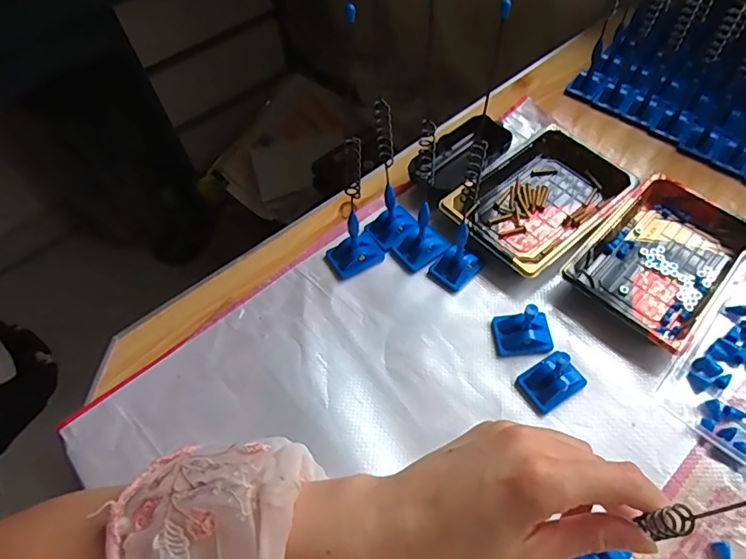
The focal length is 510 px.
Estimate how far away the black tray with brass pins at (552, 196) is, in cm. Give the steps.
Edges: (489, 252), (593, 150)
True span ≈ 13.7 cm
Span in the image = √((593 − 489)² + (252 − 150)²) = 146 px
Depth = focal length × true span ÷ span in the image = 510 × 13.7 ÷ 146 = 47.9 cm
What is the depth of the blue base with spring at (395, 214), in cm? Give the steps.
Edges: (374, 104), (404, 239)
True span ≈ 11.3 cm
Span in the image = √((404 − 374)² + (239 − 104)²) = 138 px
Depth = focal length × true span ÷ span in the image = 510 × 11.3 ÷ 138 = 41.8 cm
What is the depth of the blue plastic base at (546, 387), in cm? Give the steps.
Edges: (525, 399), (574, 365)
True span ≈ 4.4 cm
Span in the image = √((574 − 525)² + (399 − 365)²) = 60 px
Depth = focal length × true span ÷ span in the image = 510 × 4.4 ÷ 60 = 37.4 cm
